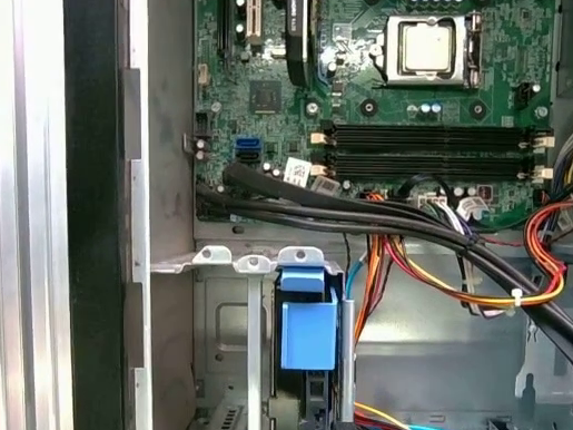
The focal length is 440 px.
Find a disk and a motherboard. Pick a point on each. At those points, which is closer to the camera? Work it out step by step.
Disk: at (308, 330), depth ~ 17.1 cm
Motherboard: at (391, 69), depth ~ 29.6 cm
Comparison: 17.1 < 29.6
Closer to the camera: disk
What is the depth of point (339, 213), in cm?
23.7
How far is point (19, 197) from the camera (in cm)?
32.6
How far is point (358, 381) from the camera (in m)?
0.333
